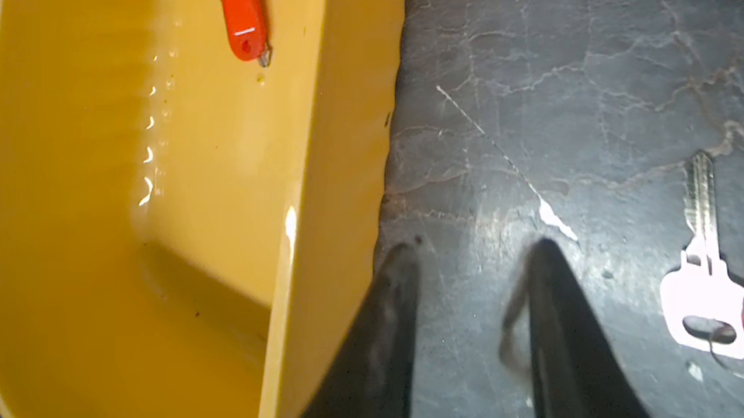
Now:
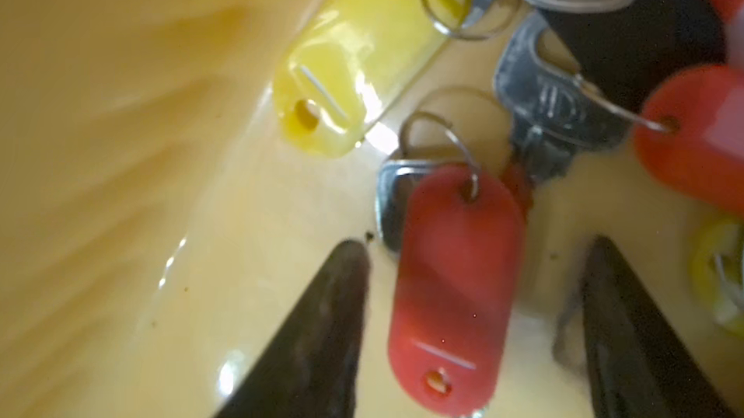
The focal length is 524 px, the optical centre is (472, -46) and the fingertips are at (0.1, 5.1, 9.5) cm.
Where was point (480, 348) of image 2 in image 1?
[254, 20]
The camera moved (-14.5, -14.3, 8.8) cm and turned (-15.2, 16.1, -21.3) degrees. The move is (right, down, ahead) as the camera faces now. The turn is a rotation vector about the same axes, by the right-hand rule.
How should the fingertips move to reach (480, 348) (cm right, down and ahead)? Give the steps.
Same point in image 1: (254, 20)
Lens distortion: small
With the camera's turn undone = (254, 20) rotated by (15.2, -16.1, 21.3) degrees = (63, -252)
Shift in y = -252 - 348 = -600 px
Pixels from centre = -252 - (-46) = -206 px
Depth = (focal length * move down - pixels from centre * move ahead) / shift = (524 * (-14.3) - (-206) * 8.8) / (-600) = (-7493.2 - (-1812.8)) / (-600) = -5680.4 / (-600) = 9.5 cm
Right of the camera: about 0.1 cm
Down from the camera: about 6.7 cm
From the fingertips = (right, down, depth) - fingertips = (0.1, 6.7, 9.5) - (0.1, 5.1, 9.5) = (0.0, 1.6, 0.0) cm
Between the fingers? maybe
